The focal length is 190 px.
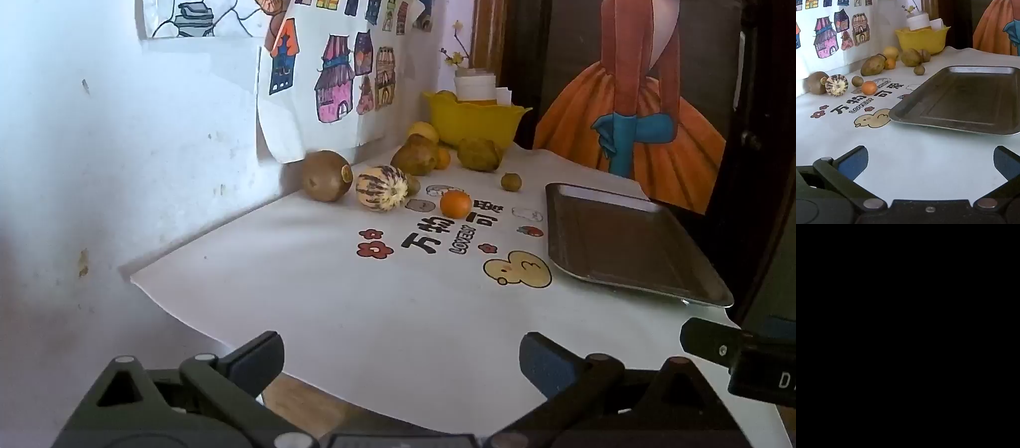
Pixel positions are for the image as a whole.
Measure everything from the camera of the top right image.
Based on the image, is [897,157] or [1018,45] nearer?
[897,157]

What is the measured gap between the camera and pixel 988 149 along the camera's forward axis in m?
0.224

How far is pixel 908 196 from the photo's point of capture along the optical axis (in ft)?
0.594

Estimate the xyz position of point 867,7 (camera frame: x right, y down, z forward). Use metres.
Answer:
(-0.149, -0.354, 0.586)

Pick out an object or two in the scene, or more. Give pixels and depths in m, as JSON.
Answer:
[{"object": "bare metal tray", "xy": [983, 126], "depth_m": 0.254}]

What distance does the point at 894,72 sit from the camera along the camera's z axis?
1.839 ft

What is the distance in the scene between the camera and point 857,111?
360 mm

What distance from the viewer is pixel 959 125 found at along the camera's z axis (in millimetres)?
258

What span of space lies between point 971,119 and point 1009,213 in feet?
0.823

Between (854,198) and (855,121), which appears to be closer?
(854,198)

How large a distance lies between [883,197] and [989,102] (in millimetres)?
247

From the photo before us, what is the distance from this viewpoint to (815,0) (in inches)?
16.25

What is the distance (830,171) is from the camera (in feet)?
0.255

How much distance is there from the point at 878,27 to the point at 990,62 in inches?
16.38

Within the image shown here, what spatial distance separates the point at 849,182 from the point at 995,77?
445 millimetres

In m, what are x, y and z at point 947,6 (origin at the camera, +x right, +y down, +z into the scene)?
(0.177, -0.503, 0.815)

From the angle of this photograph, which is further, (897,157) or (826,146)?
(826,146)

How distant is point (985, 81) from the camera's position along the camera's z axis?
0.413 metres
